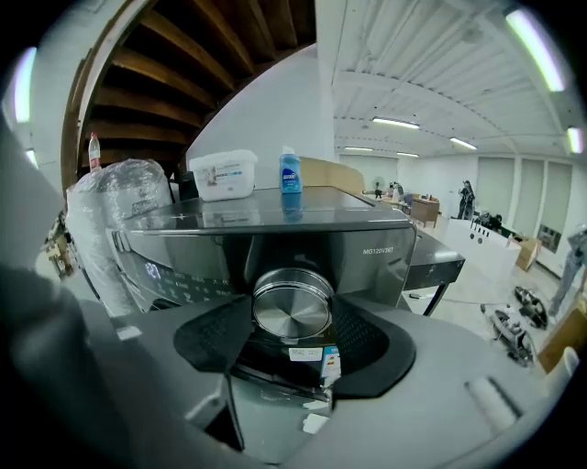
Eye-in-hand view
blue bottle pixel	291,171
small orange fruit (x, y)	Not in the image.
dark washing machine (x, y)	367,241
extra camera distance the spot at 340,117 compared to the spot at 188,181	205.9 cm.
the white box at pixel 222,175 z-depth	28.2 cm.
Euclidean distance the spot at 249,133 to the spot at 215,251	165.0 cm.
